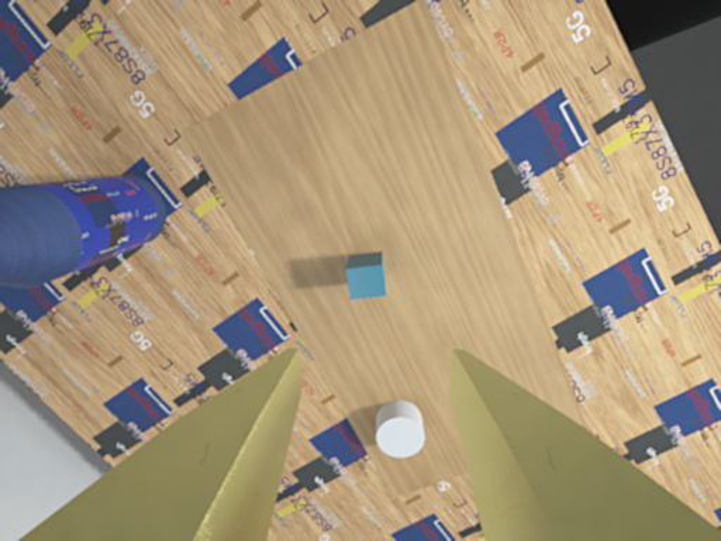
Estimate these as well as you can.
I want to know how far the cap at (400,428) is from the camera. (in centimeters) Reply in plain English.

Approximately 39.9 cm.

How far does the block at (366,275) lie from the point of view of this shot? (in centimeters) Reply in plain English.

I'd estimate 33.5 cm.

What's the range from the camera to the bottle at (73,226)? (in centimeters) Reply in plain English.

Its depth is about 26.2 cm.

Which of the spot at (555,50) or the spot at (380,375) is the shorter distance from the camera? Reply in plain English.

The spot at (555,50) is closer to the camera.

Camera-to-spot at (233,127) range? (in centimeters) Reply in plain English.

34.8 cm or so.

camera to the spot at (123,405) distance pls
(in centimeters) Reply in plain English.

I'd estimate 44.2 cm.

